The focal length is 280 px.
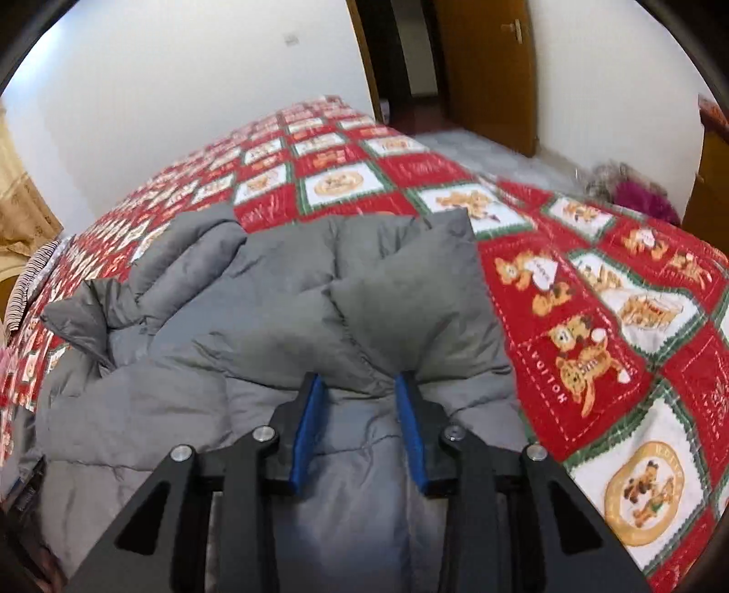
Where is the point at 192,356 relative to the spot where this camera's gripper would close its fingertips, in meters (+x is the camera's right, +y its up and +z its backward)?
(-0.097, 0.010, -0.013)

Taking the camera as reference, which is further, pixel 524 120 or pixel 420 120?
pixel 420 120

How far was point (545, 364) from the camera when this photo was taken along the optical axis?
0.119 m

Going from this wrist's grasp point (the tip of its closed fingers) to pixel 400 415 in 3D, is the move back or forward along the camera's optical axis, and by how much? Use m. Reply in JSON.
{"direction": "back", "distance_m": 0.028}

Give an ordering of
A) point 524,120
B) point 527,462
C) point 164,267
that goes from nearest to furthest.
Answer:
point 527,462 → point 164,267 → point 524,120

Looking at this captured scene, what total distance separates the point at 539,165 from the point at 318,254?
188.6 centimetres

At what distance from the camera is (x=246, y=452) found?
0.066 metres

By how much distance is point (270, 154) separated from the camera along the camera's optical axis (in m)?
0.419

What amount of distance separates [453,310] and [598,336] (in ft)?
0.316

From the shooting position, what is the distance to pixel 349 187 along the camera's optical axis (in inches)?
10.52

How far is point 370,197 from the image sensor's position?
0.246 metres

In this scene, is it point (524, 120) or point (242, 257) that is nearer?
point (242, 257)

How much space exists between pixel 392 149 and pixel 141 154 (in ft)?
6.681

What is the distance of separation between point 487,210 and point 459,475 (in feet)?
0.692

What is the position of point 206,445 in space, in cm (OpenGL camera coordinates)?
(-7.2, -6.4, -10.9)

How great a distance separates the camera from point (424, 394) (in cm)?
10.8

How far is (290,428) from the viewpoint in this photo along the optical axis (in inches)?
3.23

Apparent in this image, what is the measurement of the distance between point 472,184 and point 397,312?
0.200 metres

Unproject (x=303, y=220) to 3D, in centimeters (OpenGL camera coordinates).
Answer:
(-5.0, 8.3, -24.4)

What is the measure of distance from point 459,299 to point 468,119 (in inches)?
97.31

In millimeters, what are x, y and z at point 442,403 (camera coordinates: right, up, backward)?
(33, -36, -102)

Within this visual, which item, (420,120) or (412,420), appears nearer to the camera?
(412,420)

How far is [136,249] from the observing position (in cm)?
33.6

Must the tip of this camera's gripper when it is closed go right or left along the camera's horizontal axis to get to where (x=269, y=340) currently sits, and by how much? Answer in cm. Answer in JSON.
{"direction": "left", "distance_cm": 4.2}

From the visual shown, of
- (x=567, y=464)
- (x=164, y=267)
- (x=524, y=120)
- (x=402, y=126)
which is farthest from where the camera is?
(x=402, y=126)

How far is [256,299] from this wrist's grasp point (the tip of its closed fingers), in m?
0.086

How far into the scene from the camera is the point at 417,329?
0.379ft
